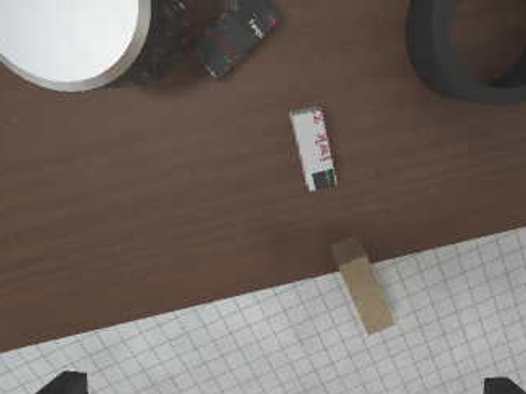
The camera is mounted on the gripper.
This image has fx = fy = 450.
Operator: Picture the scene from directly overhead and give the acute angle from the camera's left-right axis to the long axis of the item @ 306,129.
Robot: 75°
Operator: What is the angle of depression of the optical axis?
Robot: 75°
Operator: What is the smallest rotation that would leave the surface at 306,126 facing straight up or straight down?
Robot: 1°
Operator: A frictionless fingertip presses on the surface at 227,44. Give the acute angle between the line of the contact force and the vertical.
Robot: 0°
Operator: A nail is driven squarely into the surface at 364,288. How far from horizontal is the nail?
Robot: 90°
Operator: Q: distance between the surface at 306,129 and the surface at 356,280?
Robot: 107 mm
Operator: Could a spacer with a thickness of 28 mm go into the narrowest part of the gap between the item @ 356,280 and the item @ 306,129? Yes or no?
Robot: yes
